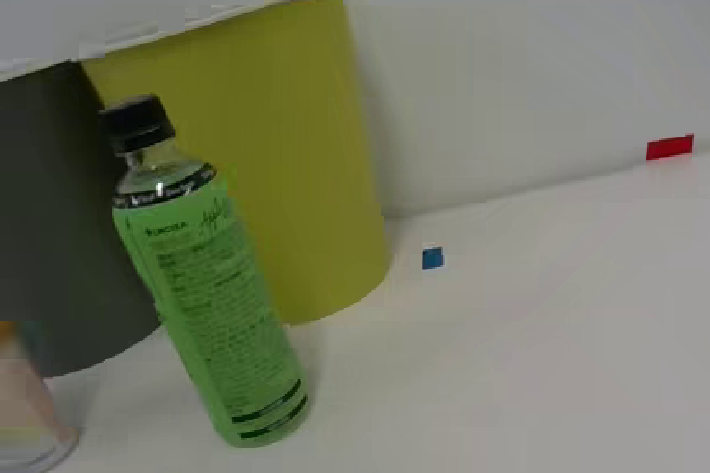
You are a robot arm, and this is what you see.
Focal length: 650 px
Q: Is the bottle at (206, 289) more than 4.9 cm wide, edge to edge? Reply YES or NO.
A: YES.
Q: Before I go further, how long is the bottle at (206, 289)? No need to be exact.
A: 21 cm.
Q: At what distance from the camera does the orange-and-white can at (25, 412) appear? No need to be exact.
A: 41 cm.
